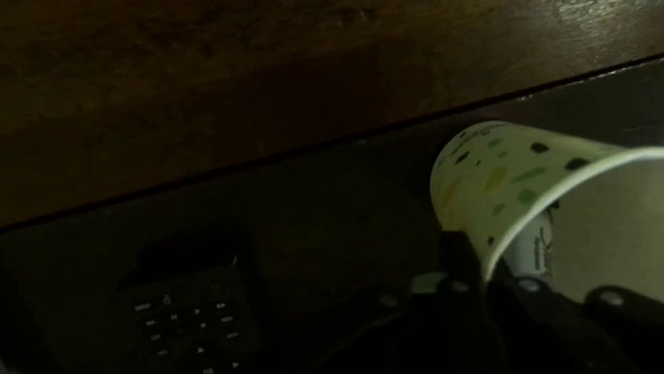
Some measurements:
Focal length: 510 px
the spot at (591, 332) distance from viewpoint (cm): 10
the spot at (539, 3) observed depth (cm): 23
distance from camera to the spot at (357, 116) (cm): 24
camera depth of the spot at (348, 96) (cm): 23
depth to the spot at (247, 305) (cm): 23
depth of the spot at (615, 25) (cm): 23
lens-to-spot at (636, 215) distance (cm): 18
